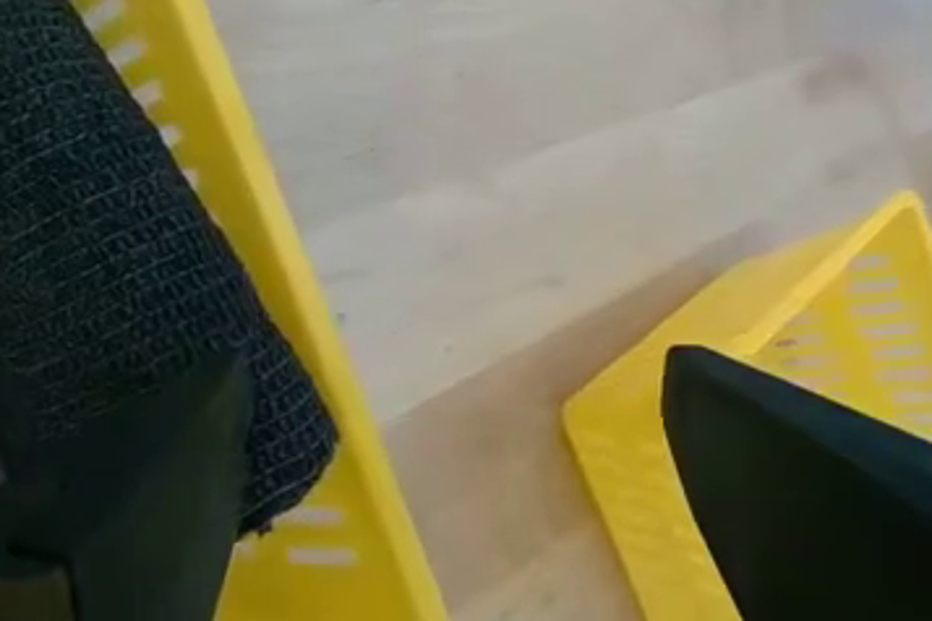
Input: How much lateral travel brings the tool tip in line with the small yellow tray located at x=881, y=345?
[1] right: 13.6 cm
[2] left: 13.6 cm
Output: 1
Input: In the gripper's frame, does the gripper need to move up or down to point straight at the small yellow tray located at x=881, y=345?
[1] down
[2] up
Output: 1
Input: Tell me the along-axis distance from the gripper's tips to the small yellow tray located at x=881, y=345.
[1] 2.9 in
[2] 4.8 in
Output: 2
